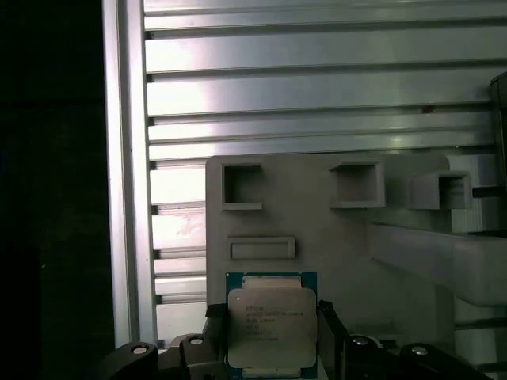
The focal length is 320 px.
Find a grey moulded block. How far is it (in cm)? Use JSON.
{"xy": [358, 177], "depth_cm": 27.7}
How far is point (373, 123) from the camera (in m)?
0.286
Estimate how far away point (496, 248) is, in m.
0.138
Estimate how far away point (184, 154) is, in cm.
28.3
